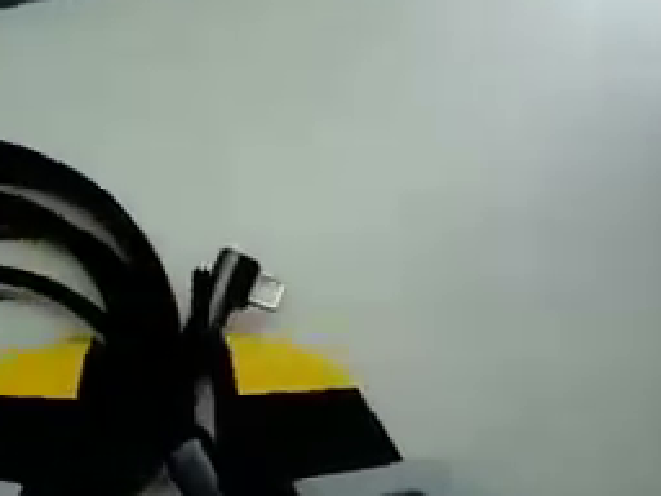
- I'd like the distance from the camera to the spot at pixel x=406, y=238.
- It's about 15.6cm away.
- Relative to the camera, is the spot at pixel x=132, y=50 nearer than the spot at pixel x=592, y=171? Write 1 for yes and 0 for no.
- 1
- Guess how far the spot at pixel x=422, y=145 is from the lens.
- About 16.8cm.
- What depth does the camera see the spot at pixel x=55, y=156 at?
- That's 13.4cm.
